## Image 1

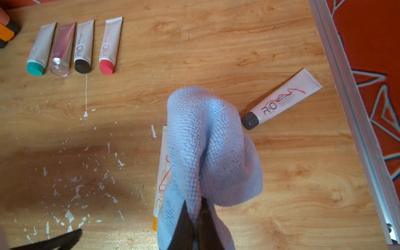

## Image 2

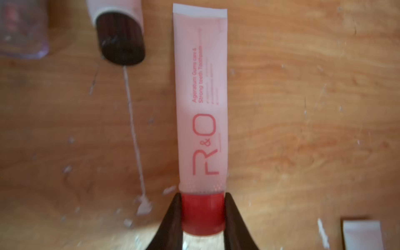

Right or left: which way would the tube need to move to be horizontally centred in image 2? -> right
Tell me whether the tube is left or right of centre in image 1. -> right
